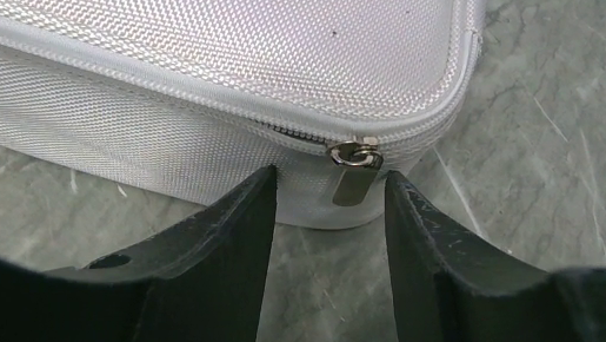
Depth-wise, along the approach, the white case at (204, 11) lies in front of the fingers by 0.8 inches.
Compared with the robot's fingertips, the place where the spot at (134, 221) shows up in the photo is lower.
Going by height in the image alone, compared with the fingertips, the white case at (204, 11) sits higher.
